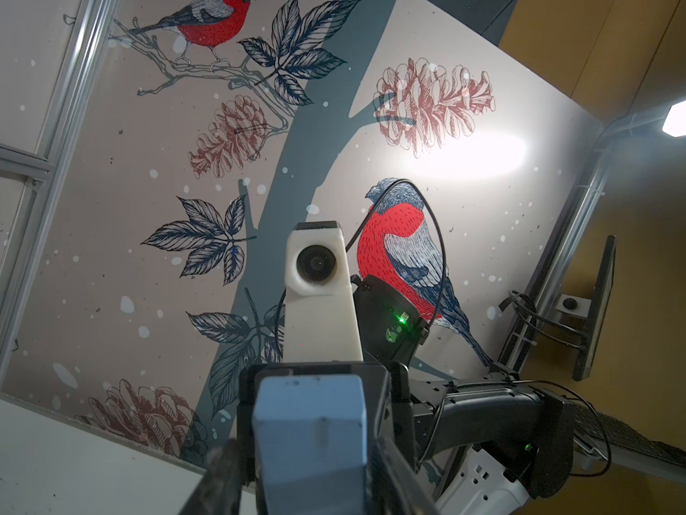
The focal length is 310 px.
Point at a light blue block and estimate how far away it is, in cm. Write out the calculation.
Location: (309, 415)
Edge pixels: (260, 466), (366, 464)
Size in pixels = √((366 − 260)² + (466 − 464)²) = 106 px
Physical size ≈ 2.8 cm
Depth = focal length × physical size ÷ size in pixels = 310 × 2.8 ÷ 106 = 8.2 cm
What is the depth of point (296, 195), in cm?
60.1
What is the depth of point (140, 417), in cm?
66.7
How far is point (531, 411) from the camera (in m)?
0.35
